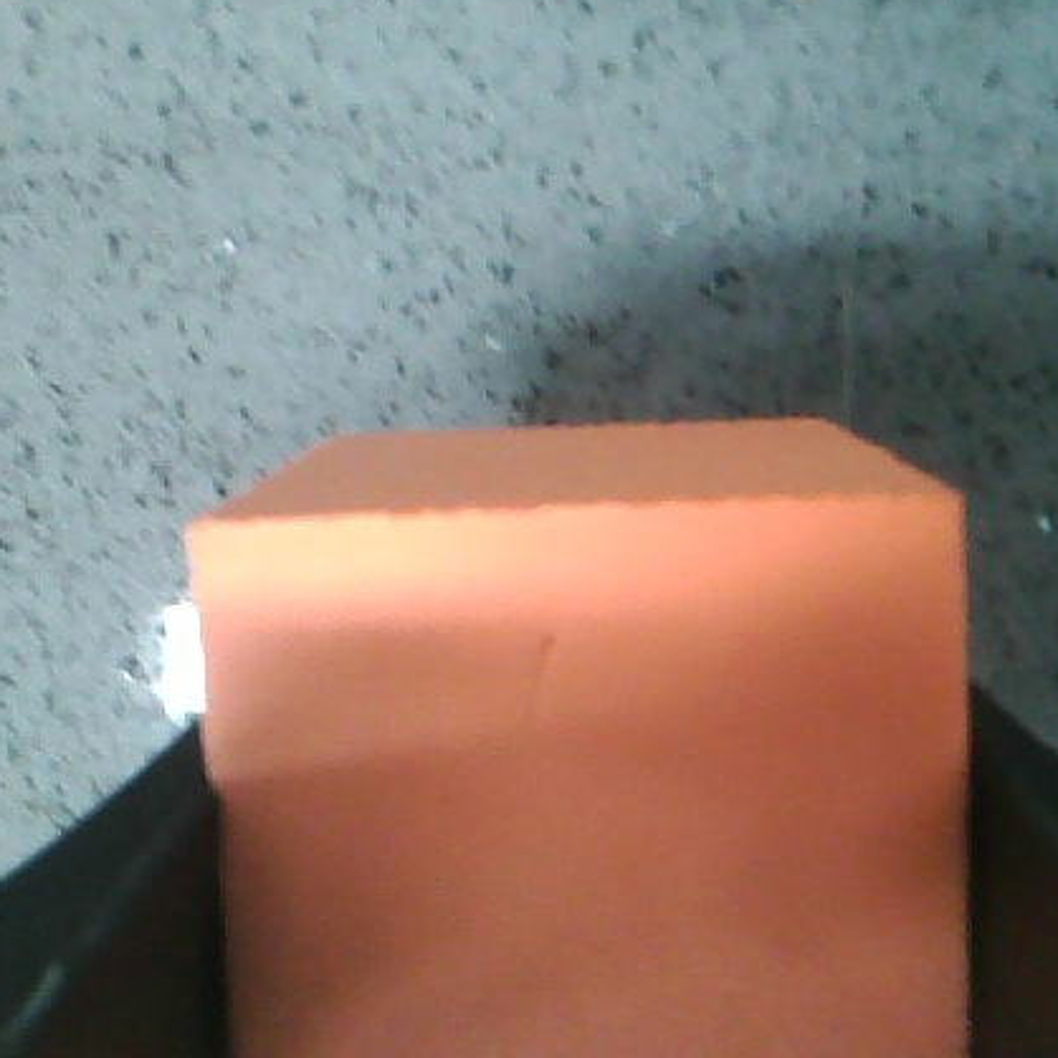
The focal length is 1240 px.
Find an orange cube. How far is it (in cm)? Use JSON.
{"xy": [588, 717], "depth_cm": 9.6}
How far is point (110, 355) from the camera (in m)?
0.195
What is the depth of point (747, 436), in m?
0.130
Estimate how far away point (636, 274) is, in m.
0.182
